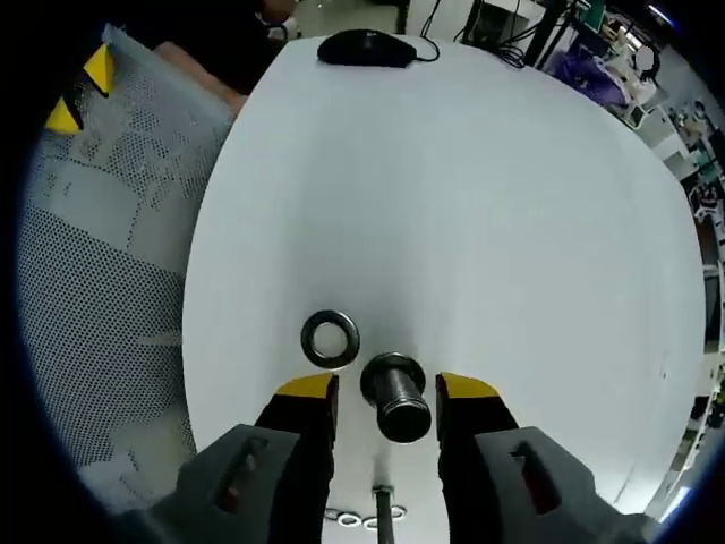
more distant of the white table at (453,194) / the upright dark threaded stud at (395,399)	the white table
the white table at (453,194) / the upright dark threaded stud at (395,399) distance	14 centimetres
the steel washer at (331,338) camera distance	14 centimetres
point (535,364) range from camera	14 centimetres
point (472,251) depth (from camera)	16 centimetres
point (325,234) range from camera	16 centimetres
